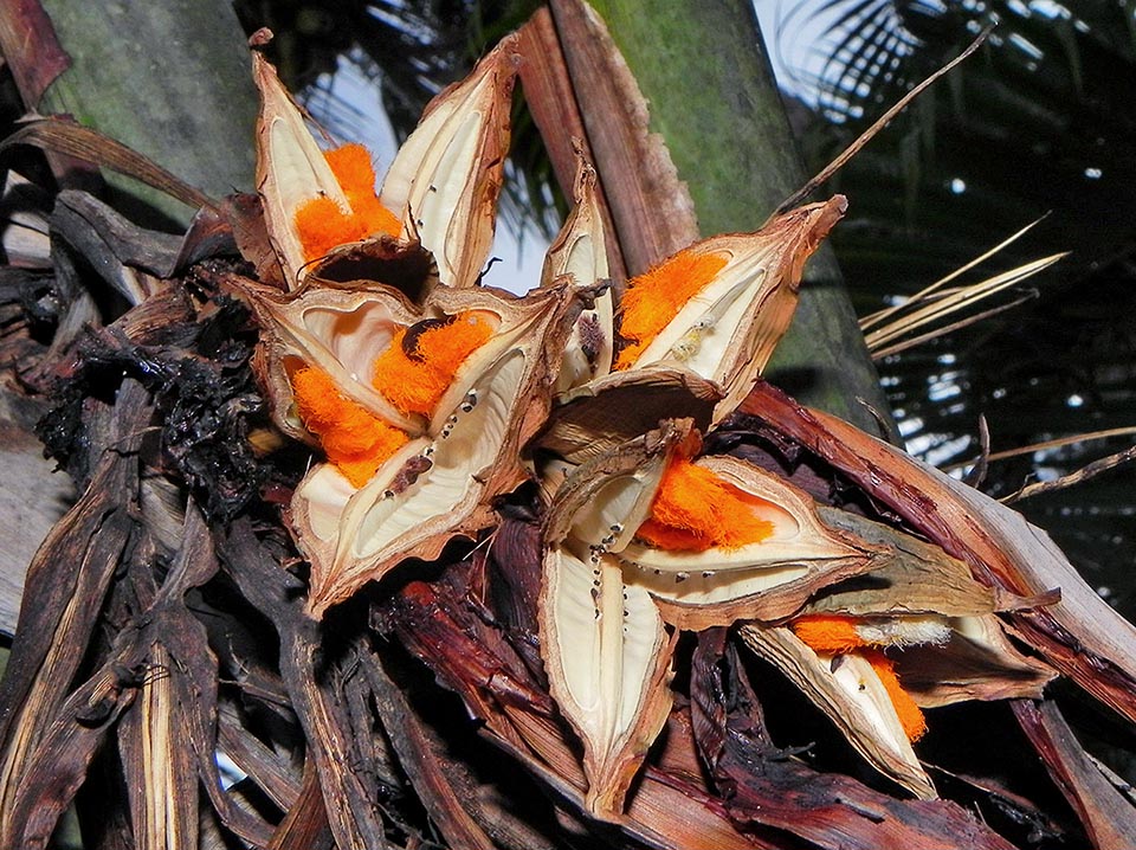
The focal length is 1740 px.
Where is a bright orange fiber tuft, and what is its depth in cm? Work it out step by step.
Location: (701, 512)
Opposite edges: (652, 504), (772, 523)
Apparent size = √((772 - 652)² + (523 - 504)²) = 121 px
True size ≈ 2.7 cm
Distance = focal length · true size / apparent size = 1740 · 2.7 / 121 = 38.8 cm
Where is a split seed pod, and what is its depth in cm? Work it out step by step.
Location: (606, 617)
Opposite edges: (602, 816), (610, 454)
Apparent size = √((610 - 602)² + (816 - 454)²) = 362 px
True size ≈ 7.9 cm
Distance = focal length · true size / apparent size = 1740 · 7.9 / 362 = 38.0 cm
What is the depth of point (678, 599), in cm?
40.1
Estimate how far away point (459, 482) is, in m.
0.397
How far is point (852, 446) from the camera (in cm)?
41.9
